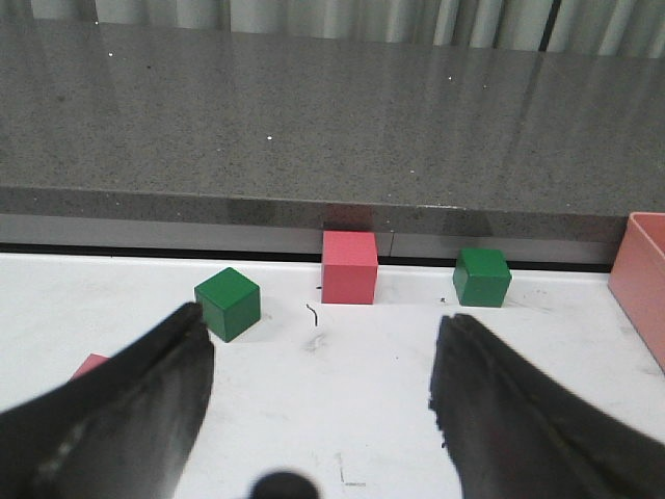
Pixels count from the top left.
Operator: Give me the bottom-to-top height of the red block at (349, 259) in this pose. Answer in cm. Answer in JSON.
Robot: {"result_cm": 6.1}
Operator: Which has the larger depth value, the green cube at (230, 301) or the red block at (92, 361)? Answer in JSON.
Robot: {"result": "green cube"}
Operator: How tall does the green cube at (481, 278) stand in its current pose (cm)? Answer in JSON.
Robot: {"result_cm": 4.9}
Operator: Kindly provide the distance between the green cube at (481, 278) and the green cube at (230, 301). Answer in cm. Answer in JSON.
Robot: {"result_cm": 27.4}
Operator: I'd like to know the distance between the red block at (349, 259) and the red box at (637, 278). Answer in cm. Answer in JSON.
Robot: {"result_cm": 32.1}
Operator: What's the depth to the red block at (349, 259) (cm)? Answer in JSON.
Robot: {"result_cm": 55.3}
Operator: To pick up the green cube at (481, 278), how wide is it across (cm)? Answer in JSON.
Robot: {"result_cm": 6.7}
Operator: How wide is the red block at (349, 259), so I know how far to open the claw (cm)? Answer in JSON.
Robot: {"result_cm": 5.8}
